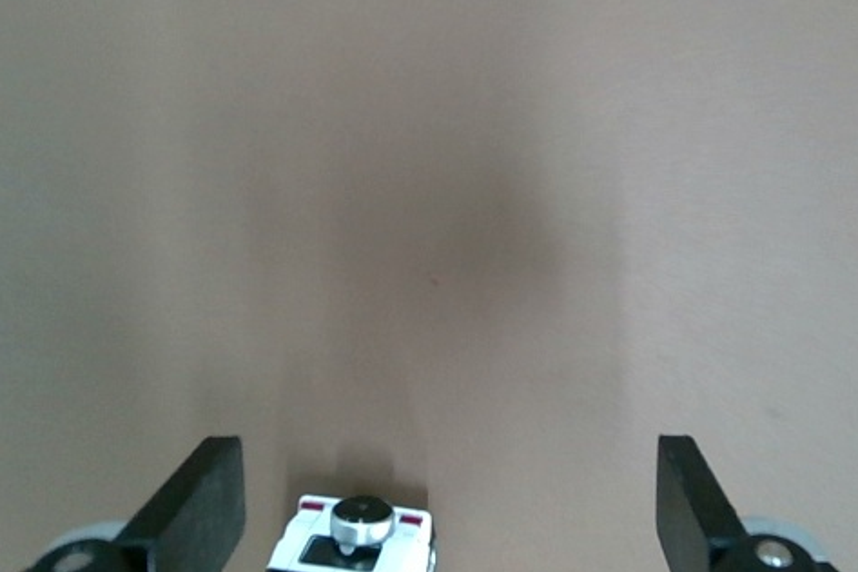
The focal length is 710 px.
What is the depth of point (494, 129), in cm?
25.6
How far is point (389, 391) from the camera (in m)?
0.261
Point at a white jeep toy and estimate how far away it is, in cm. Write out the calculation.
Position in the image: (351, 554)
Edge pixels: (273, 552), (434, 552)
Apparent span = 434 - 273 = 161 px
Real span ≈ 5.5 cm
Depth = focal length * real span / apparent span = 710 * 5.5 / 161 = 24.3 cm
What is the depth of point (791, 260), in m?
0.248
